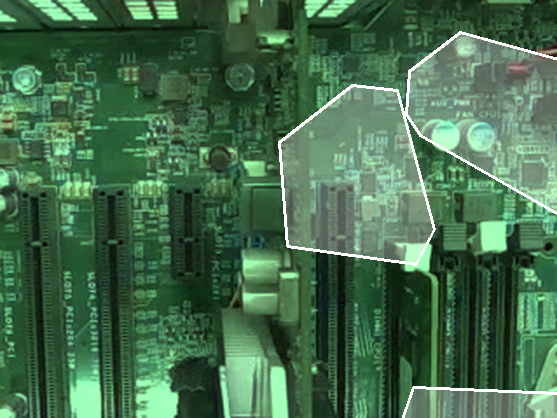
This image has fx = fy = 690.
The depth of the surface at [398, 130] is nineteen centimetres.
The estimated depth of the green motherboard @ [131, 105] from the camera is nineteen centimetres.
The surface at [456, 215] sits twenty centimetres from the camera.
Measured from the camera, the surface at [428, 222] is twenty centimetres away.
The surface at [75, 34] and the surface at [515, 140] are thirteen centimetres apart.
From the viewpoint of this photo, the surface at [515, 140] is twenty centimetres away.
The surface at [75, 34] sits eighteen centimetres from the camera.
